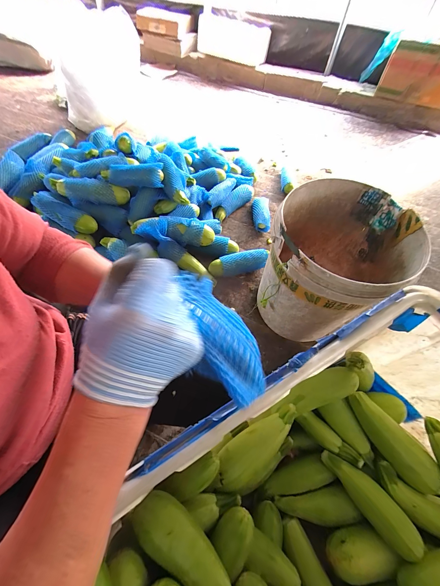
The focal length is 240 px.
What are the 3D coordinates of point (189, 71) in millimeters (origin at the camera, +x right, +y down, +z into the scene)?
(-219, -1567, 1685)

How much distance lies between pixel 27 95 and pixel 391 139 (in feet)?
7.240

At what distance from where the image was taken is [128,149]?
32.47 inches

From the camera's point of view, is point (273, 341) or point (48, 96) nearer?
point (273, 341)

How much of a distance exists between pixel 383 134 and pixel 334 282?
1.545 metres

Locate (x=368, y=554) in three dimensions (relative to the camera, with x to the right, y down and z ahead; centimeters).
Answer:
(26.5, 46.8, 42.5)

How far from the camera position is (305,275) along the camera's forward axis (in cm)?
45.6

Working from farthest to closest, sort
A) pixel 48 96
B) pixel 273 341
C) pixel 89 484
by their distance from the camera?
pixel 48 96 → pixel 273 341 → pixel 89 484

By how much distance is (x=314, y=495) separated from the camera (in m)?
0.502

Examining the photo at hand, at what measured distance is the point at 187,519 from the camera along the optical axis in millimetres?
348

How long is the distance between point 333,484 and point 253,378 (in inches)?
18.37

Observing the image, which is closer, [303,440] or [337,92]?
[303,440]

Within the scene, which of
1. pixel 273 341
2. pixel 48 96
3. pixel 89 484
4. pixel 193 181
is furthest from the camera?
pixel 48 96

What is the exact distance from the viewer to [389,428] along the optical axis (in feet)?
1.572

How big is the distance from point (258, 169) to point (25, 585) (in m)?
1.346

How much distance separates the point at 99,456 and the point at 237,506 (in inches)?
14.02

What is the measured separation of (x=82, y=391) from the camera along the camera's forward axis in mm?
168

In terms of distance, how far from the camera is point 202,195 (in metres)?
0.903

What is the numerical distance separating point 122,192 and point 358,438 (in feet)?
3.069

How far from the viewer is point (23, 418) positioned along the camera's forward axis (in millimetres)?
266

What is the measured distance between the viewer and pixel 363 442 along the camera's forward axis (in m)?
0.501

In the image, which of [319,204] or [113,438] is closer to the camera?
[113,438]

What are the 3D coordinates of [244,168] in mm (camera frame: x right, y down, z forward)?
(111, -559, 1068)
